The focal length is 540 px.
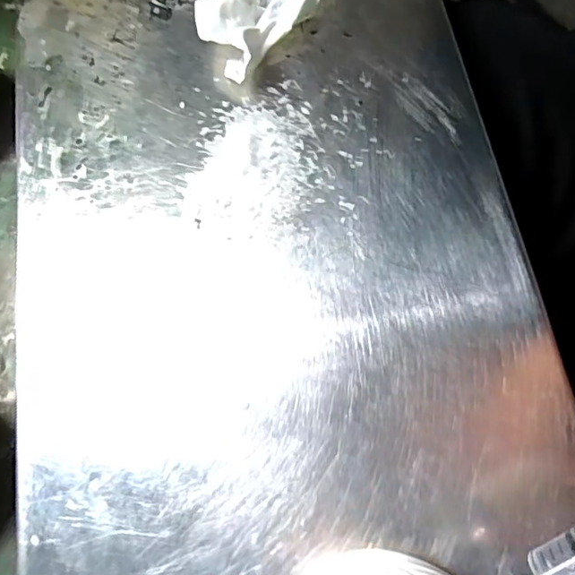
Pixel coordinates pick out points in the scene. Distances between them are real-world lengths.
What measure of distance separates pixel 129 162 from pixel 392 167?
131mm

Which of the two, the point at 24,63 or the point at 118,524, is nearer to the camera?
the point at 118,524

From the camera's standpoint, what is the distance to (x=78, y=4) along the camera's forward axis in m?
0.30

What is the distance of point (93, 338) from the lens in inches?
10.06

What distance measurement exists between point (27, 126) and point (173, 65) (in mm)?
80

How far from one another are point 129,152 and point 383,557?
21.5cm

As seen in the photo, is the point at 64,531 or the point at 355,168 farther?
the point at 355,168

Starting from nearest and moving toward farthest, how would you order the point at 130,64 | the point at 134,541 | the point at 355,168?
1. the point at 134,541
2. the point at 355,168
3. the point at 130,64

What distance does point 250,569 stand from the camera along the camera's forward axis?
0.717ft

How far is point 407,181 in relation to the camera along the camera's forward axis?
257mm

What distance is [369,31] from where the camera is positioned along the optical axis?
0.921 ft

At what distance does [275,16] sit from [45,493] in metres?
0.25

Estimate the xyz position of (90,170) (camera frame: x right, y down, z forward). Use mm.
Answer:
(-98, -59, 275)

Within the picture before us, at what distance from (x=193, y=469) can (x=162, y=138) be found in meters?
0.16

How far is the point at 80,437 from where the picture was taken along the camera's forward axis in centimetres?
23.9

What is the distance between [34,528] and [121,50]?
0.765 feet

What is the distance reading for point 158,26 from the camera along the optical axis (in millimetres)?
295

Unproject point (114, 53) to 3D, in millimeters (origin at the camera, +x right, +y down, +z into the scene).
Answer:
(-93, -126, 292)

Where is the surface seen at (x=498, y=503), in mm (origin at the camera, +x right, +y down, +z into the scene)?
(85, 87, 216)

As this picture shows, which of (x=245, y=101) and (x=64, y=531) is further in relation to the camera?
(x=245, y=101)

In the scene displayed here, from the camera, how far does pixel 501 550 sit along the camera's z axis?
209mm

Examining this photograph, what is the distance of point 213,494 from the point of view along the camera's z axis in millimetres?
227

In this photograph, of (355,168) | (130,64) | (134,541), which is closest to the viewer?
(134,541)
